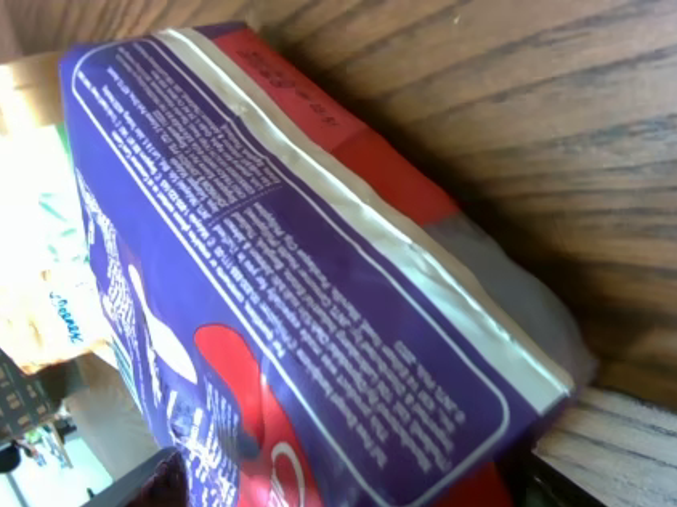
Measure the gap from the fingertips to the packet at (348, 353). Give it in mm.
28 millimeters

